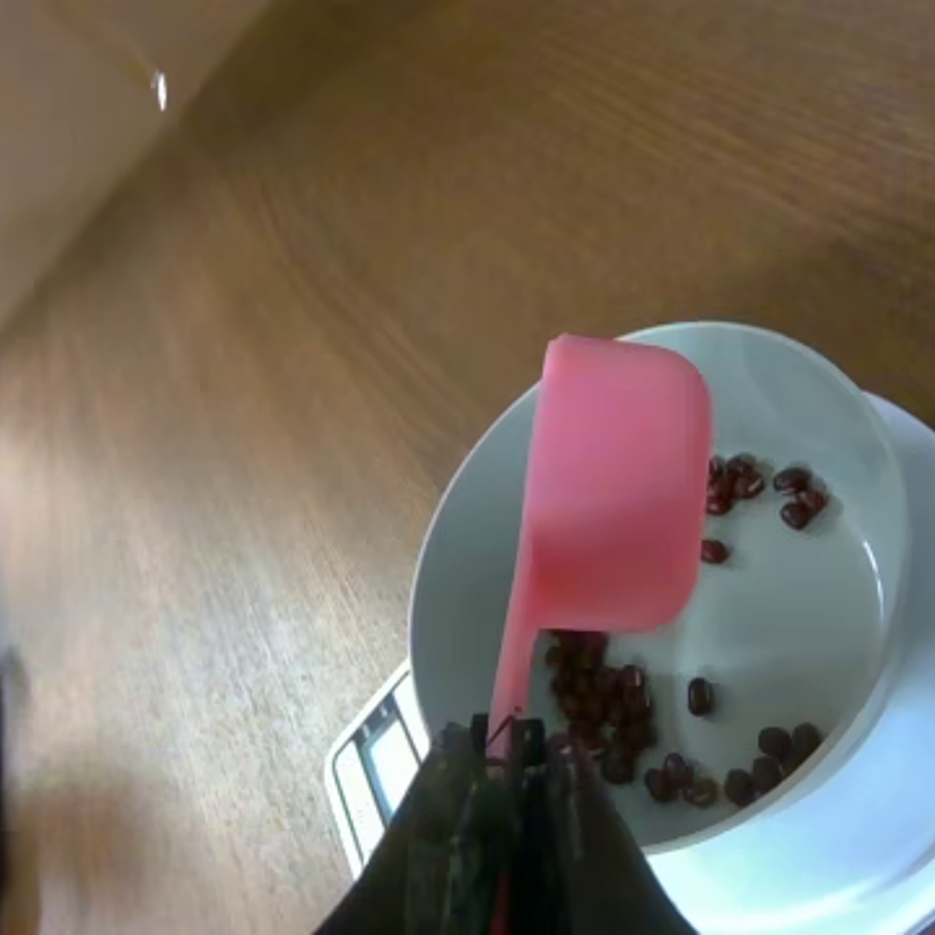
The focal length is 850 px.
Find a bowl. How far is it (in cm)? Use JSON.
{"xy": [777, 632], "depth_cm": 20.1}
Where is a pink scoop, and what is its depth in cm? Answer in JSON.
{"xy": [632, 580], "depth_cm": 11.8}
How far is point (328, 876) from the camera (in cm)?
30.2
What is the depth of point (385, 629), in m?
0.34
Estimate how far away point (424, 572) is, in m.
0.22
